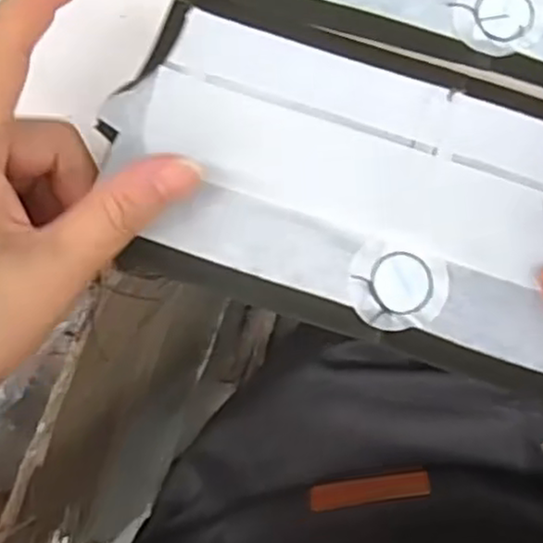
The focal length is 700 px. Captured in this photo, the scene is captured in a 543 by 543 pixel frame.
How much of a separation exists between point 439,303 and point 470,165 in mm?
53

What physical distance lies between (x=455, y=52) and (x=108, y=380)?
0.26m

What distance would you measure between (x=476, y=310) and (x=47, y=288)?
145 millimetres

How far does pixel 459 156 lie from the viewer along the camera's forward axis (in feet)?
0.83

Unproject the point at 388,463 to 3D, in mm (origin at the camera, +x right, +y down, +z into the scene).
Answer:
(73, 115, 437)

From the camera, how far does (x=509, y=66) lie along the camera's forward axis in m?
0.25

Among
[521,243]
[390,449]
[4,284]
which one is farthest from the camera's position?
[390,449]

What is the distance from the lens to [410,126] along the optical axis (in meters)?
0.26

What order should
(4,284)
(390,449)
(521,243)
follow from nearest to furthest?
1. (4,284)
2. (521,243)
3. (390,449)

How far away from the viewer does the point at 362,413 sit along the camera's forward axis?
44.5cm

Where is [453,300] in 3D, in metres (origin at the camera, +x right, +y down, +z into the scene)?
(0.067, 0.010, 0.251)

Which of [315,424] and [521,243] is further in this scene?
[315,424]

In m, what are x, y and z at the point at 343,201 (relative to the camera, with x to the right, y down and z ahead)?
(0.027, -0.026, 0.257)

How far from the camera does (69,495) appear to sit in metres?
0.41

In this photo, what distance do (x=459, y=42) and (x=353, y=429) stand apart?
0.27 meters

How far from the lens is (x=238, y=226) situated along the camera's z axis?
0.26 m

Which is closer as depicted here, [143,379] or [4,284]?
[4,284]

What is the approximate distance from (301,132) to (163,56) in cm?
6.1

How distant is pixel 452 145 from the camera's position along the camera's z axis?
25.4 cm

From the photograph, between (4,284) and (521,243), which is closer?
(4,284)

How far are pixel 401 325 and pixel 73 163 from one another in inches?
5.18

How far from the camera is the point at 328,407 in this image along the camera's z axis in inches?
17.87

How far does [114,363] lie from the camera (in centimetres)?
39.5
